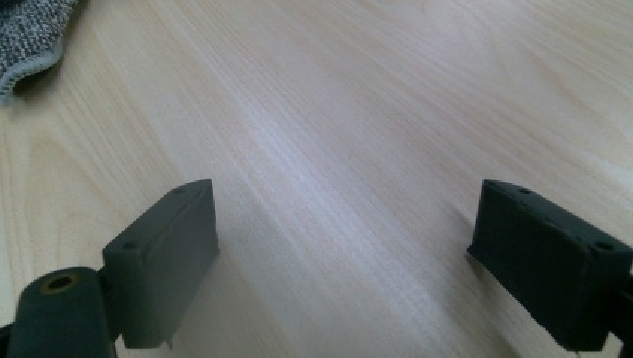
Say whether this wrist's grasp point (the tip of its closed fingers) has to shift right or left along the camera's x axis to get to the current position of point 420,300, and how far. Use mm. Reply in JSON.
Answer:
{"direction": "right", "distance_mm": 22}

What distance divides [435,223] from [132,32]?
0.519 ft

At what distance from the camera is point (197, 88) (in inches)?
5.29

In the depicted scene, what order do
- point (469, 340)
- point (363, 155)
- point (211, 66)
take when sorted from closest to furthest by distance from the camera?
point (469, 340) < point (363, 155) < point (211, 66)

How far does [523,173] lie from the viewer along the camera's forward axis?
4.47 inches

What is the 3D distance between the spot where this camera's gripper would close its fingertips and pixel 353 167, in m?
0.01

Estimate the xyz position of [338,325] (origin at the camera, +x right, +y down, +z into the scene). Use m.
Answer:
(0.006, 0.041, 0.091)

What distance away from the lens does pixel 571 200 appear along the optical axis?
0.11 m

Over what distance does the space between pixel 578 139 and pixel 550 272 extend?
0.08 m

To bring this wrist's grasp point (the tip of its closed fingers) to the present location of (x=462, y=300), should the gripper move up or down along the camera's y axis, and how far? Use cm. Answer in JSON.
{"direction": "down", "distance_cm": 2.7}

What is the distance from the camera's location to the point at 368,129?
12.3 cm

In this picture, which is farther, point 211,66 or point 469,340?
point 211,66

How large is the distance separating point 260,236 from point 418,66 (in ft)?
0.32

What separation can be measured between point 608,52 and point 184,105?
18.4 cm

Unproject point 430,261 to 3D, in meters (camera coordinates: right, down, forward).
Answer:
(0.036, 0.025, 0.099)

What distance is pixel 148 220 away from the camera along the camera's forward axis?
67 millimetres

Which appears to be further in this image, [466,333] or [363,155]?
[363,155]

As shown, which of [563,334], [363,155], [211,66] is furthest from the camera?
[211,66]

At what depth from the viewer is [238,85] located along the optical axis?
13.5 cm

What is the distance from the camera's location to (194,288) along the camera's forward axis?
0.08 meters

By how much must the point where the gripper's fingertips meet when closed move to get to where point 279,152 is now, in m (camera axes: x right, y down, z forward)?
(-0.022, -0.018, 0.006)

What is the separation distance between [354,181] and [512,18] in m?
0.12

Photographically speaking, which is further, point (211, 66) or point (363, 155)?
point (211, 66)

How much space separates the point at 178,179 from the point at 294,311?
0.198 feet

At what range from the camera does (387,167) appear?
115 mm

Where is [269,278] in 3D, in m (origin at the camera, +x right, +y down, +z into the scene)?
(-0.014, 0.030, 0.098)

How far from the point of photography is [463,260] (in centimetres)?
9.9
